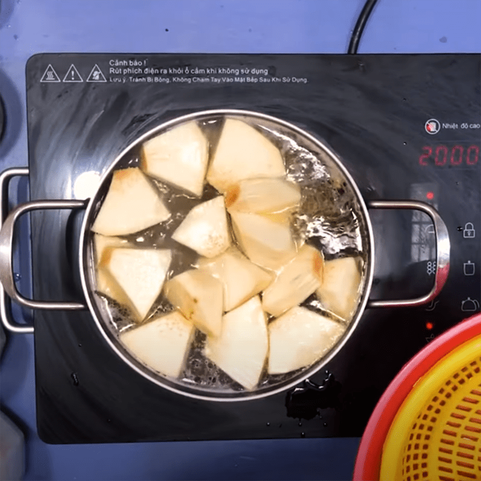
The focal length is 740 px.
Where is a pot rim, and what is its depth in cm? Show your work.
Location: (211, 392)
Opposite edges: (132, 366), (334, 152)
Apparent size = √((334 - 132)² + (366 - 152)²) = 294 px
Physical size ≈ 23.8 cm
Depth = focal length × physical size / apparent size = 740 × 23.8 / 294 = 59.9 cm
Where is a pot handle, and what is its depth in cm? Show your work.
Location: (439, 251)
Opposite edges: (418, 202), (424, 303)
Apparent size = √((424 - 418)² + (303 - 202)²) = 101 px
Physical size ≈ 8.1 cm
Depth = focal length × physical size / apparent size = 740 × 8.1 / 101 = 59.3 cm
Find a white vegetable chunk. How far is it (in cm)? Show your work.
Location: (241, 344)
Opposite edges: (236, 380), (249, 299)
Apparent size = √((249 - 236)² + (380 - 299)²) = 82 px
Physical size ≈ 6.8 cm
Depth = focal length × physical size / apparent size = 740 × 6.8 / 82 = 61.4 cm
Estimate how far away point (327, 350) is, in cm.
62.4
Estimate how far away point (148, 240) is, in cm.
62.5
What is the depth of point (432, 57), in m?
0.644
